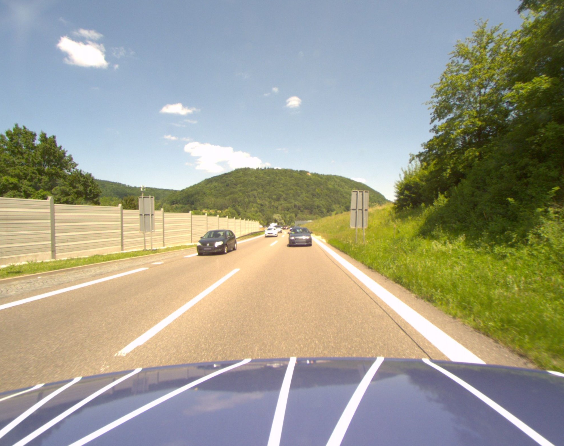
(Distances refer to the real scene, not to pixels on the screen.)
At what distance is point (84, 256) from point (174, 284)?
9896 millimetres

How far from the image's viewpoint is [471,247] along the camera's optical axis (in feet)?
28.7

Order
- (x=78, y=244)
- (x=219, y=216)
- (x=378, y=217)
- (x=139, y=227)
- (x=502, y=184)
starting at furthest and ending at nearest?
(x=219, y=216) > (x=378, y=217) > (x=139, y=227) > (x=78, y=244) > (x=502, y=184)

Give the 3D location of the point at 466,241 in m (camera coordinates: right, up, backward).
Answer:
(6.70, -0.68, -9.01)

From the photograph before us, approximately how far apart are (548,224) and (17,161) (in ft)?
164

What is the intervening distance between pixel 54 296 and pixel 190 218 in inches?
695

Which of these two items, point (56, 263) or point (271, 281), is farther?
point (56, 263)

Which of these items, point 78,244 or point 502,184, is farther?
point 78,244

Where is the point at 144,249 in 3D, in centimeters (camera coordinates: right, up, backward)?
(-971, -189, -1872)

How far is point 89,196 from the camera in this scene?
41.8 metres

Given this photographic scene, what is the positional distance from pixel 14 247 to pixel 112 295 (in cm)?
845

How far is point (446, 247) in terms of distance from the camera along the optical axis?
10.5 meters

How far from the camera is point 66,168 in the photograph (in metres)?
38.0

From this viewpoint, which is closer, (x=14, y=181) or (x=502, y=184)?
(x=502, y=184)

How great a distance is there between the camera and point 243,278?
8284 millimetres

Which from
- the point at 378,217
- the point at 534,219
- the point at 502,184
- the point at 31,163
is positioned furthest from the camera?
the point at 31,163

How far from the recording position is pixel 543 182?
811cm

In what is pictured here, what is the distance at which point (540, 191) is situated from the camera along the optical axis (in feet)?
26.2

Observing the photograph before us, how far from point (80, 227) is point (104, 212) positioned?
164 centimetres

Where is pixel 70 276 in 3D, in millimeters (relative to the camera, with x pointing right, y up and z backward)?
(-7834, -2005, -9957)

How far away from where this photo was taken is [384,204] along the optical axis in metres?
39.5

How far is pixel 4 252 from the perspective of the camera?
1122 cm

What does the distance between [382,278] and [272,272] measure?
3.71 m
